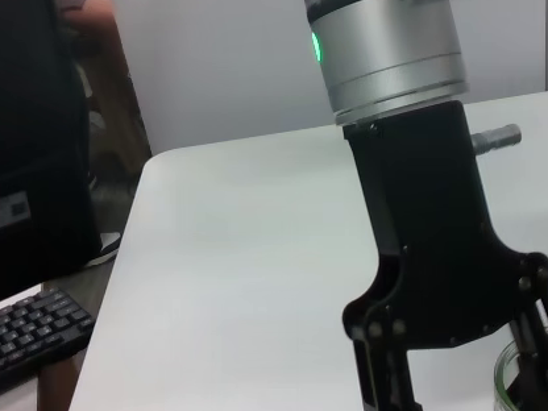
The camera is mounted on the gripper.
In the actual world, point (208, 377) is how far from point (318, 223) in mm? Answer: 163 millimetres
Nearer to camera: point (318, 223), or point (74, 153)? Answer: point (318, 223)
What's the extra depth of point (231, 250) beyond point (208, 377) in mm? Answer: 113 millimetres
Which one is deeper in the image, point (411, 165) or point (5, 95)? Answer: point (5, 95)
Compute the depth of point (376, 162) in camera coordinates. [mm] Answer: 268 millimetres
